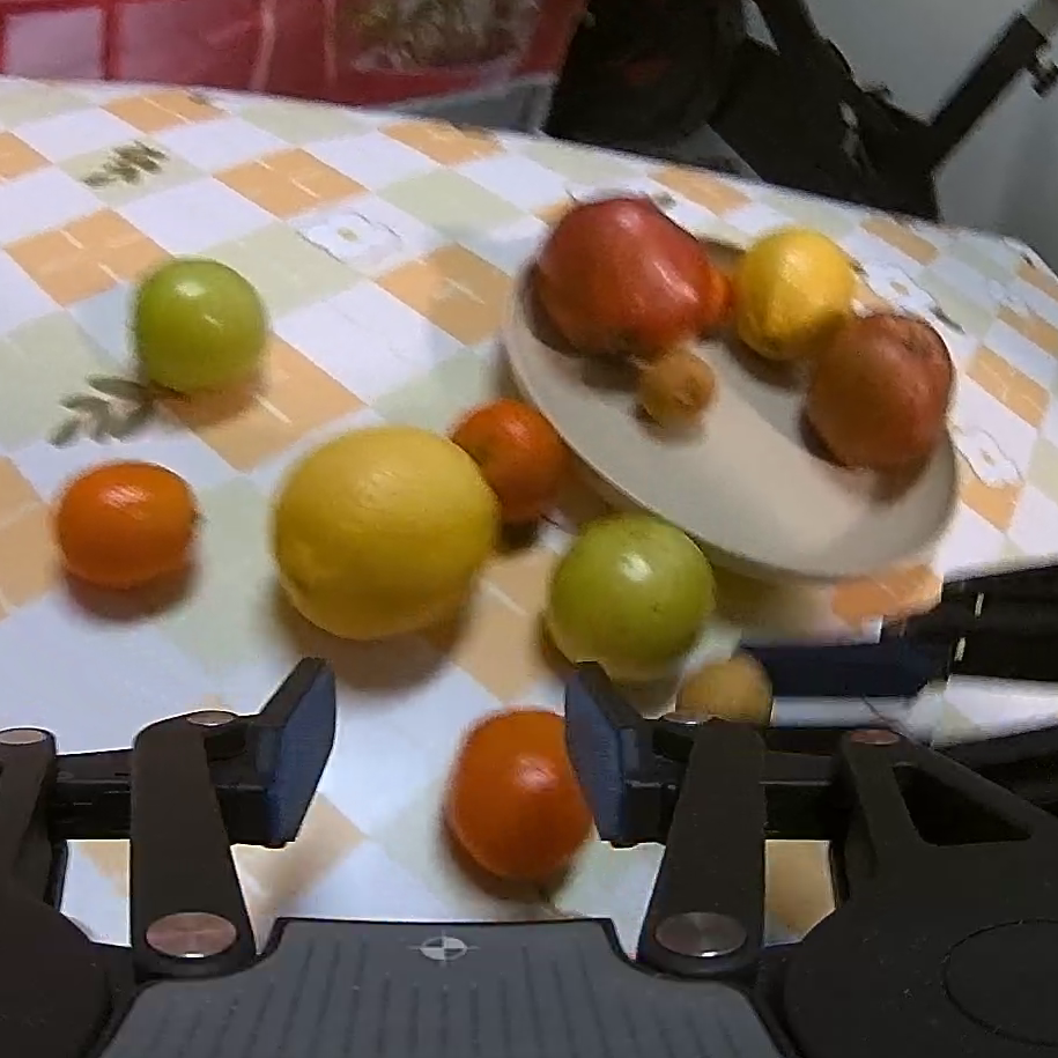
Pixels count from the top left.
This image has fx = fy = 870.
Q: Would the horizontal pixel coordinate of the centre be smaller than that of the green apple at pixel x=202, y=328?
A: No.
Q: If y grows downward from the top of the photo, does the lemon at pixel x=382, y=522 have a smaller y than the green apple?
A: No.
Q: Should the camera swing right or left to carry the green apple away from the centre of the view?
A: Right.
